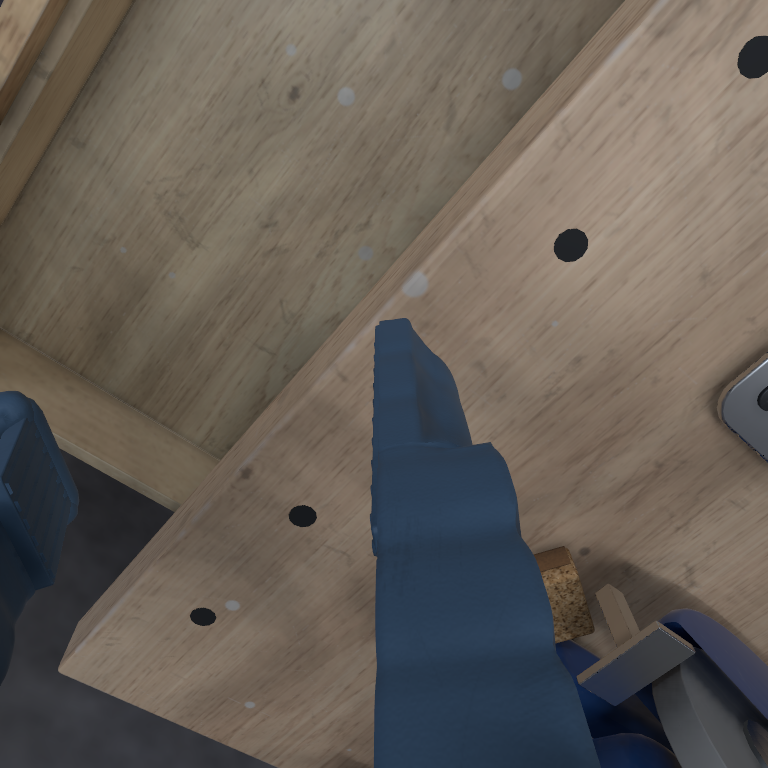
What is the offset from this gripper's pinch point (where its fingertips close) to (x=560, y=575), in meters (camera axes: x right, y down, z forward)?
(0.118, 0.129, 0.259)

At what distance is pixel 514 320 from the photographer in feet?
1.27

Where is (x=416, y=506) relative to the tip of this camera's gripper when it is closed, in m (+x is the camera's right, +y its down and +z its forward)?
(0.005, 0.020, -0.090)

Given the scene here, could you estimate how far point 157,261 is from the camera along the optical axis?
1.727 ft

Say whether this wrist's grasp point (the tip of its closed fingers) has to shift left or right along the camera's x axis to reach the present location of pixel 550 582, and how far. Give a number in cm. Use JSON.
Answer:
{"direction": "right", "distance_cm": 11.1}

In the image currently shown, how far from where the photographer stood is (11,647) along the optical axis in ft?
0.46

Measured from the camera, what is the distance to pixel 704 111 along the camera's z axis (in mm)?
336

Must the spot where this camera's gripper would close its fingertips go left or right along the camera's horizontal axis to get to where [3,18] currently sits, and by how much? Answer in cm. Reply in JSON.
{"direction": "left", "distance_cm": 19.6}

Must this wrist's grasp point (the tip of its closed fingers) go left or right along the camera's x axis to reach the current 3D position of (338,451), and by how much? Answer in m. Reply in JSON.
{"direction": "left", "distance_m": 0.028}

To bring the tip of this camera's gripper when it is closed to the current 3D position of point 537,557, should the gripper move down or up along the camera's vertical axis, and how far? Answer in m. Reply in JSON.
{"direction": "down", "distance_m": 0.121}

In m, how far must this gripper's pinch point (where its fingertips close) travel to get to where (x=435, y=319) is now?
0.20

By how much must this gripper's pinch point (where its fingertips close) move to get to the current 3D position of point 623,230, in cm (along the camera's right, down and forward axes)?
(12.9, -8.1, 17.1)

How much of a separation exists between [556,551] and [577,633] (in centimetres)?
6.2

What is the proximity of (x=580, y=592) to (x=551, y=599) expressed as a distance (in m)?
0.02

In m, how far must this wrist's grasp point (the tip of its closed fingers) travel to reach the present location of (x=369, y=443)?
0.23

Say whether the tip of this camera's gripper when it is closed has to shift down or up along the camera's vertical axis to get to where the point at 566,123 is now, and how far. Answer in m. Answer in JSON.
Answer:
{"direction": "up", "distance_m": 0.128}

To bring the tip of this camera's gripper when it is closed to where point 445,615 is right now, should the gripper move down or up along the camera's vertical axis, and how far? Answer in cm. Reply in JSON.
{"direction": "down", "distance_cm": 3.0}

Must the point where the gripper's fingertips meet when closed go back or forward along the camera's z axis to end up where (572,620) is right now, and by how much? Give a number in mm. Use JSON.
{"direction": "forward", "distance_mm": 276}

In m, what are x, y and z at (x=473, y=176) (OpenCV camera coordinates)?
(0.051, -0.118, 0.387)
